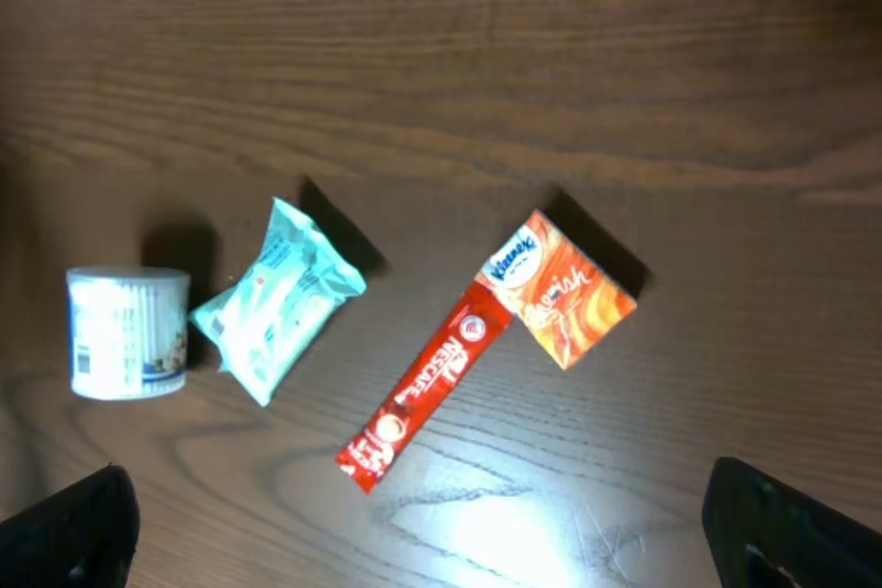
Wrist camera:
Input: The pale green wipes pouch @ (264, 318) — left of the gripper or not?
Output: Yes
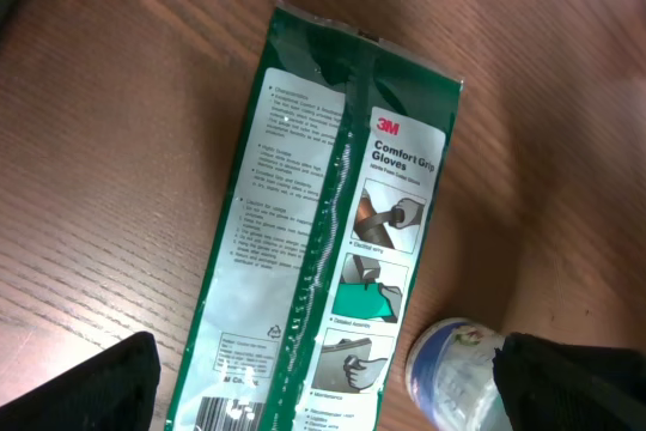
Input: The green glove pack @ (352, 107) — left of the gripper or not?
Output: No
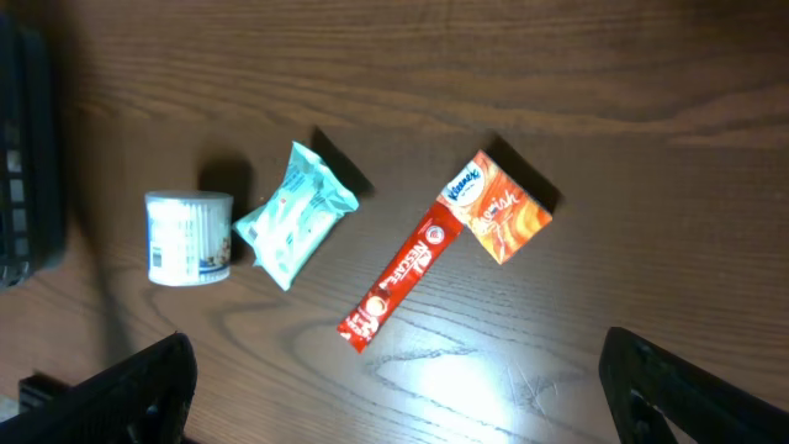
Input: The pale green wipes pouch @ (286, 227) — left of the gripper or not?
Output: Yes
